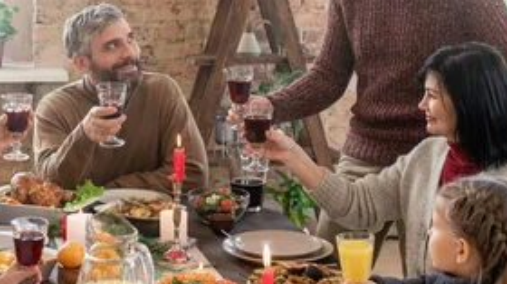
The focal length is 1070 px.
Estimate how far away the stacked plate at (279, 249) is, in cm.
243.2
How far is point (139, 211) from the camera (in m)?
2.693
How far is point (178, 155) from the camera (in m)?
2.614
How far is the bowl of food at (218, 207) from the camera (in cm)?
269.3
